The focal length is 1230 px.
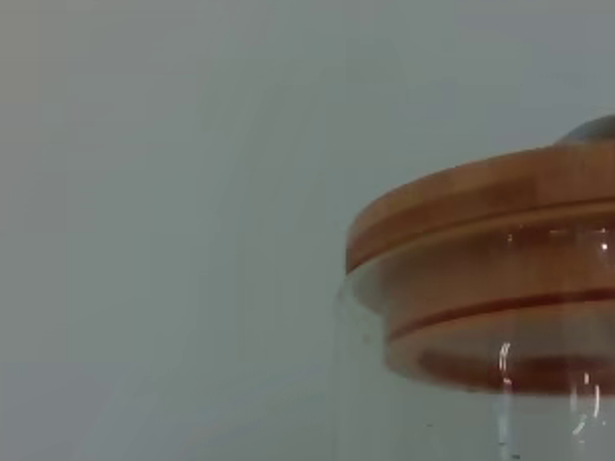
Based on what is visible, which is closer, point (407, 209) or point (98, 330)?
point (407, 209)

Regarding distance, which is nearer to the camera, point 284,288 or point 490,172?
point 490,172

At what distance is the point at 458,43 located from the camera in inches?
17.90

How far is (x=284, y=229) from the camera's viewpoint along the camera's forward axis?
1.396ft

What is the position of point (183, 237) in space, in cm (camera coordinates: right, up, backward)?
(-4.2, -0.2, -42.0)

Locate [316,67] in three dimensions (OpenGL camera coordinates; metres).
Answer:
(0.003, 0.058, -0.445)

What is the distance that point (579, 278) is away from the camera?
0.843ft

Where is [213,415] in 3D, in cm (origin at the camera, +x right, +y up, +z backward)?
(-3.1, -6.1, -40.3)

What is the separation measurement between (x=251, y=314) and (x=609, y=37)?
17.0 centimetres

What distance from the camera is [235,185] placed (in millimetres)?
428

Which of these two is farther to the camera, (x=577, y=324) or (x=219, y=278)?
(x=219, y=278)

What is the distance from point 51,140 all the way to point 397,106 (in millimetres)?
121

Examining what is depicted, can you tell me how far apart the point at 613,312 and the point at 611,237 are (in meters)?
0.016

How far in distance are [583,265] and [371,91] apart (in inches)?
7.87

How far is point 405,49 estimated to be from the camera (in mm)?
451

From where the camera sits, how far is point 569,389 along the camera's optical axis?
28.7 cm

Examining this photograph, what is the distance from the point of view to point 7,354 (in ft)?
1.317

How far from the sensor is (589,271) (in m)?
0.256

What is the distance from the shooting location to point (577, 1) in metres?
0.466

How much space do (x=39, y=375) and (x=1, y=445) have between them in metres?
0.026

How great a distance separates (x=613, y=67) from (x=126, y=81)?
0.580 feet
